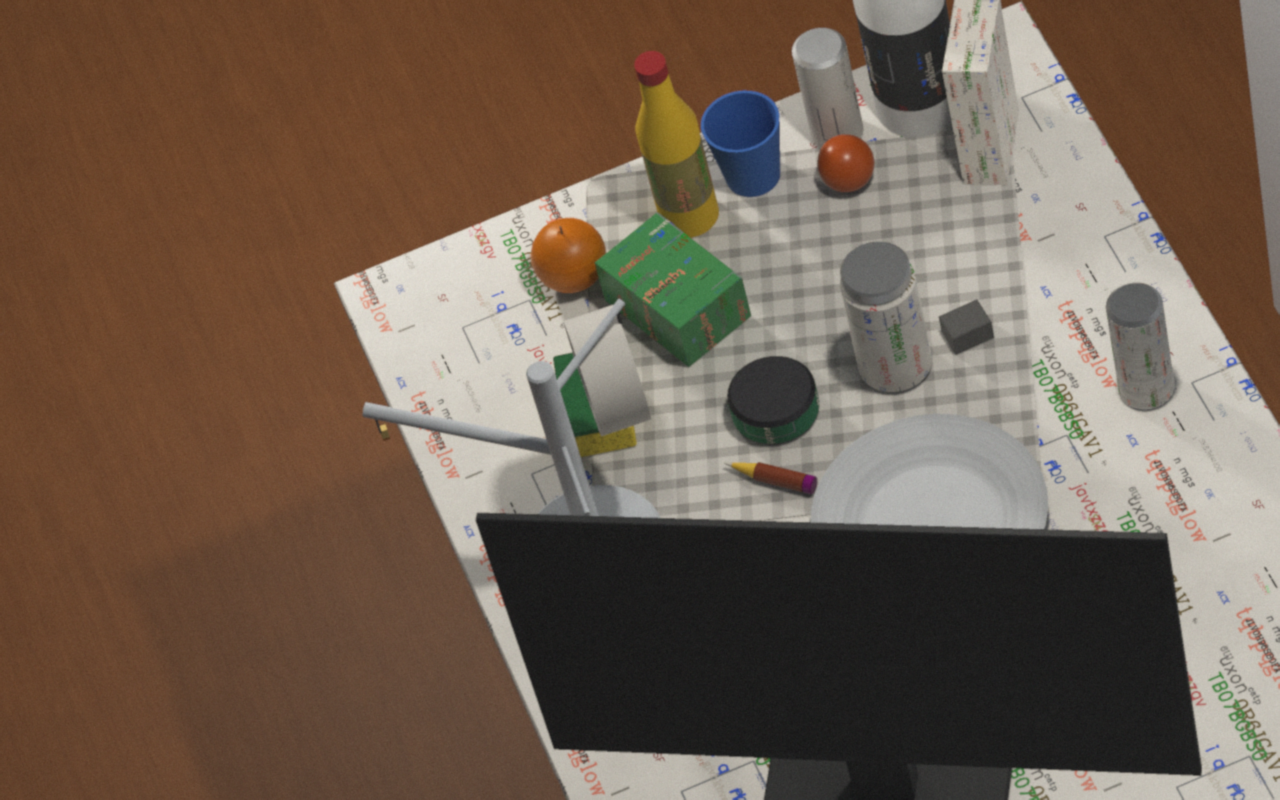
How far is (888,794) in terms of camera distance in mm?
4360

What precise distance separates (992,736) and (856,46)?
5.636 ft

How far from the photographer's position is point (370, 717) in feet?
17.513

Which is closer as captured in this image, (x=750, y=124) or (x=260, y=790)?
(x=750, y=124)

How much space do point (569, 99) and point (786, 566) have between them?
1.837 m

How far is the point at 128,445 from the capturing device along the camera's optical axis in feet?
18.452

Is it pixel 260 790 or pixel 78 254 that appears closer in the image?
pixel 260 790

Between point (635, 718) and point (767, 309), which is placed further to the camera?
point (767, 309)

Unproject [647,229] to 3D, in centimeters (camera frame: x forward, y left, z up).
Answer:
(473.5, -0.7, 16.5)

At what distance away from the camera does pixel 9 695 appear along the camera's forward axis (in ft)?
17.847

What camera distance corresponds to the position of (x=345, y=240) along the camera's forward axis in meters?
5.753

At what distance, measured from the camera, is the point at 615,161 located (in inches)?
226.56

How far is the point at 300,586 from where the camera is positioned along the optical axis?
5461 millimetres

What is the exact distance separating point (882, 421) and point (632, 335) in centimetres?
27.6

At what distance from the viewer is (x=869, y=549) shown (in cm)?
403.0

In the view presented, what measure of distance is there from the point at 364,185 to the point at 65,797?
0.881 meters

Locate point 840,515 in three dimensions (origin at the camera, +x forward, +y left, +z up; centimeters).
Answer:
(455.3, -18.7, -10.8)
